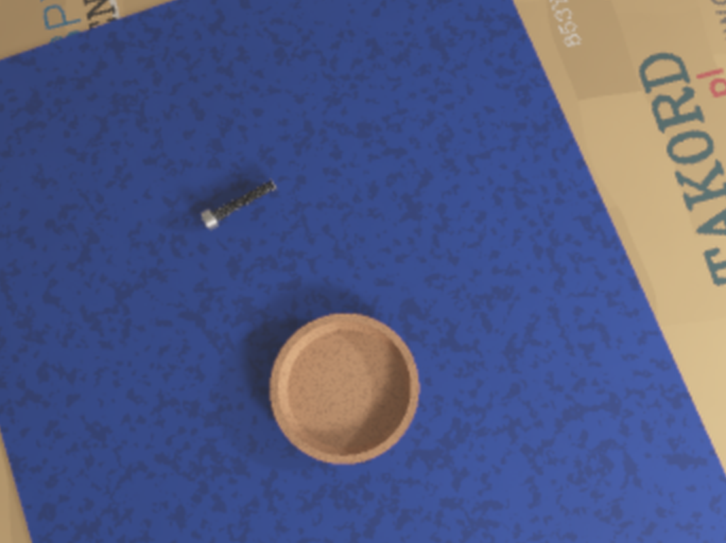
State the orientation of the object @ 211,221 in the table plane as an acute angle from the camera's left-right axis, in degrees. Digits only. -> 30
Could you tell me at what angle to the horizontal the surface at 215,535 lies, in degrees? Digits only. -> 0
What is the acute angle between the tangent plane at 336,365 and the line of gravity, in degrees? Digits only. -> 90
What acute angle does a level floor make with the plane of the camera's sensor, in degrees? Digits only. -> 11
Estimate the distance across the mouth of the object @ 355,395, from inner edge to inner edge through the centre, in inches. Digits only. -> 2
